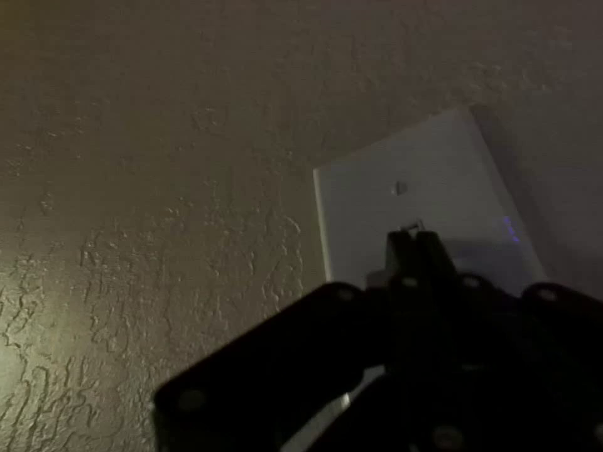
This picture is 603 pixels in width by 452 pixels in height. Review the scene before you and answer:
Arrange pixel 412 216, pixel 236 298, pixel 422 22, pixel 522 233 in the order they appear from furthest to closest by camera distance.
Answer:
pixel 422 22, pixel 236 298, pixel 412 216, pixel 522 233

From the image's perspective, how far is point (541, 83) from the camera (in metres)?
0.192

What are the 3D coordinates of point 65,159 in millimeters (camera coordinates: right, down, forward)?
(-195, -55, 397)

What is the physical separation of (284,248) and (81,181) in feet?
0.711

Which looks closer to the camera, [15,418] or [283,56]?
[15,418]

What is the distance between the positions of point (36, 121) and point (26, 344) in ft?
0.885

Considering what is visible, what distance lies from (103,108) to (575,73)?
363mm

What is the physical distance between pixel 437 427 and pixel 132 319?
8.47 inches

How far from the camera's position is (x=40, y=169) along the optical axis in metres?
0.412

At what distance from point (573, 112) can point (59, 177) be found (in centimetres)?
36.7

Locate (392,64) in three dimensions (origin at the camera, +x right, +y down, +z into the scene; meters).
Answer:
(0.049, -0.087, 0.246)

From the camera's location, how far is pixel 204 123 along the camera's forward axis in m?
0.314

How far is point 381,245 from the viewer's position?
19.0cm

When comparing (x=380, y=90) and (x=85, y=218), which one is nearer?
(x=380, y=90)

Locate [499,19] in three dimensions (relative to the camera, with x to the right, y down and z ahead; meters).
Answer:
(0.098, -0.102, 0.223)

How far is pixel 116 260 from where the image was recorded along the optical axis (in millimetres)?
288

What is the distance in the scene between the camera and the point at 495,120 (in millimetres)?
195

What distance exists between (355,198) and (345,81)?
84 mm

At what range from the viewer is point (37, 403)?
10.17 inches

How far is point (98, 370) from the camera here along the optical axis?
0.246m

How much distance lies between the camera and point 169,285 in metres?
0.250

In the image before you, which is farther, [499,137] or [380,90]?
[380,90]

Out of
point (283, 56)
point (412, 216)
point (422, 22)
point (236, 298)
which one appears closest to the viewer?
point (412, 216)
